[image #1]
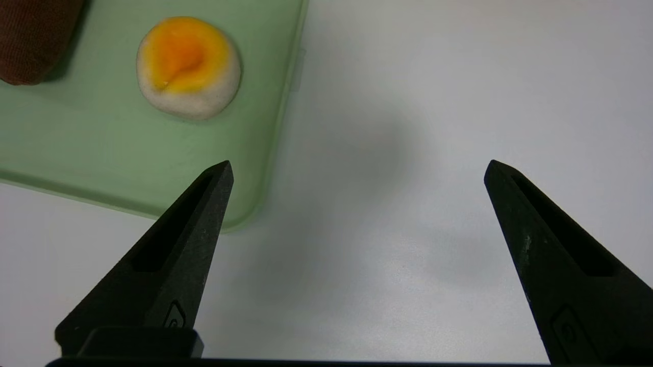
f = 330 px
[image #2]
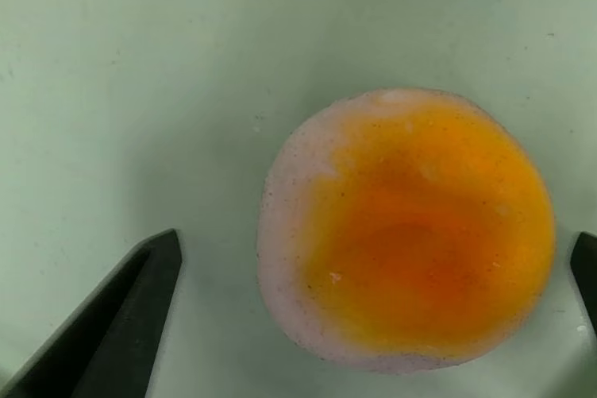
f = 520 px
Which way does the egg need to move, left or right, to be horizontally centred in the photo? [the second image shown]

left

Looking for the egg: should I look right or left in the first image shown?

left

